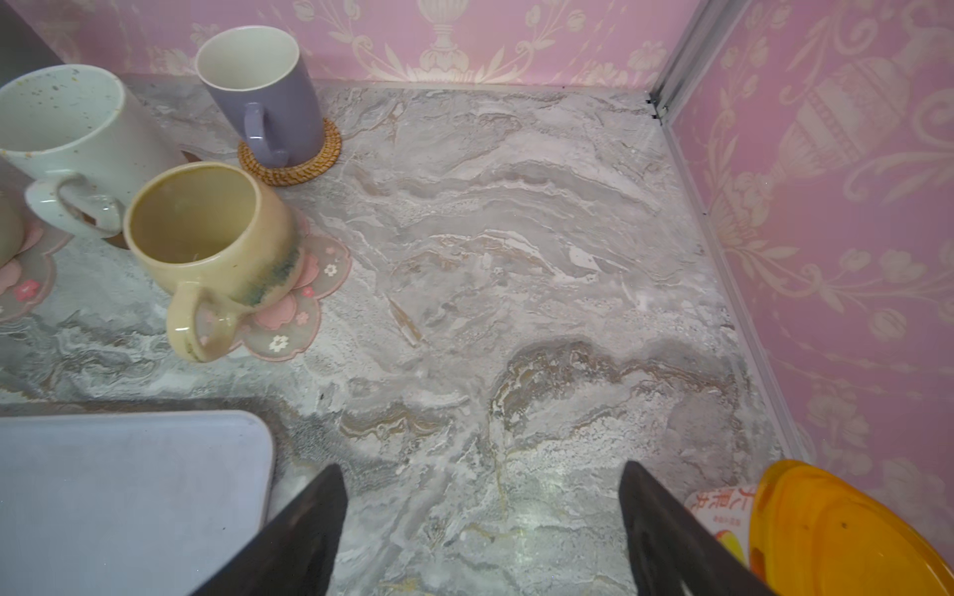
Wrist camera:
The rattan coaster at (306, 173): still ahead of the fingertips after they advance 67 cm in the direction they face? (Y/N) N
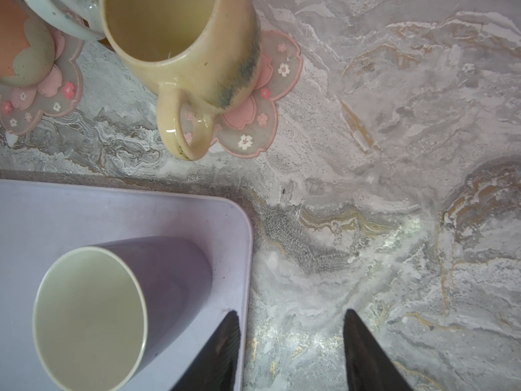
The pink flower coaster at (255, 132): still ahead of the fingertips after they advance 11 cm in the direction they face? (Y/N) Y
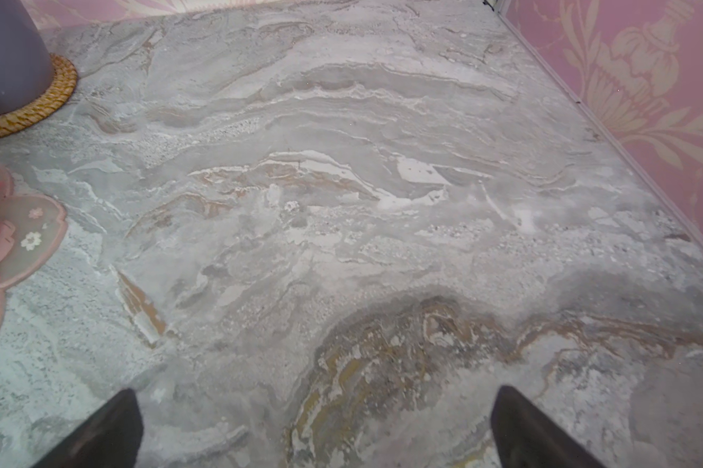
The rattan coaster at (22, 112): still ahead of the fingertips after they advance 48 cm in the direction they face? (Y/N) N
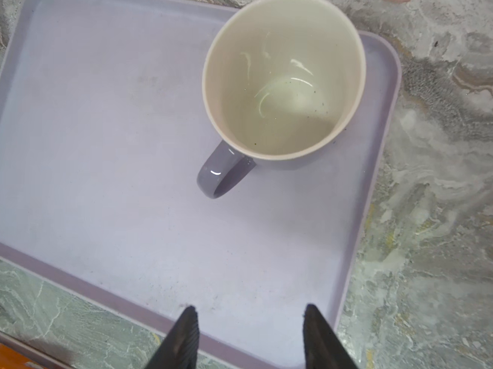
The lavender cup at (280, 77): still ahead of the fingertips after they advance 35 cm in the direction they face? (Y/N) N
